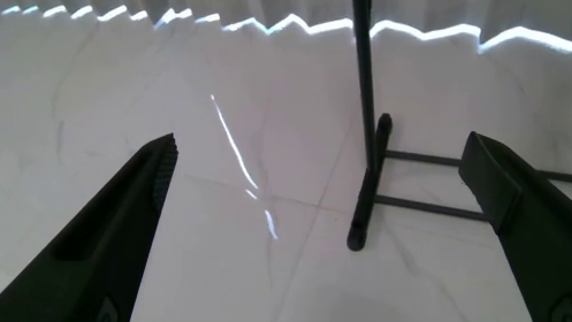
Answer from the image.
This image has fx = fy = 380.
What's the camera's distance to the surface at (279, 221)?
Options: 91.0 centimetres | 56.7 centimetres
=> 91.0 centimetres
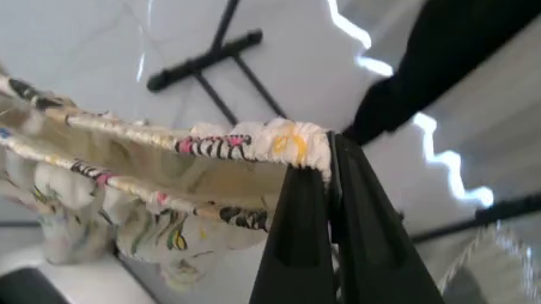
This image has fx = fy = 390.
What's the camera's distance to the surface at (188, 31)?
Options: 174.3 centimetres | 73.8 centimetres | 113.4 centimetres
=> 113.4 centimetres
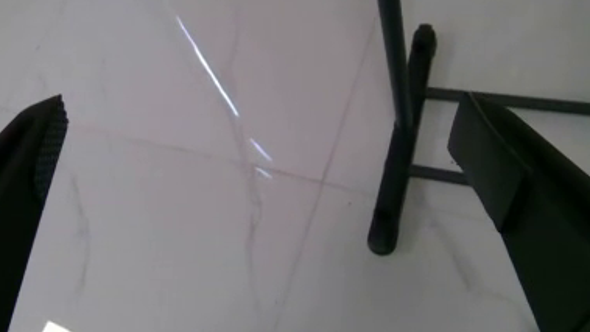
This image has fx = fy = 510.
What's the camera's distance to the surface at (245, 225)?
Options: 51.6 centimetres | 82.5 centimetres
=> 82.5 centimetres
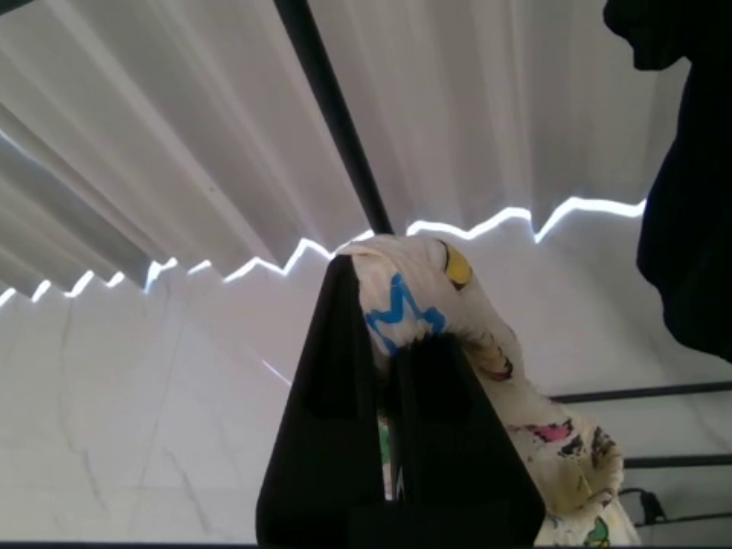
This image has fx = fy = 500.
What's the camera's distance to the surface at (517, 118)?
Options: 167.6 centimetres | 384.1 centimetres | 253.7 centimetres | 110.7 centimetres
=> 110.7 centimetres
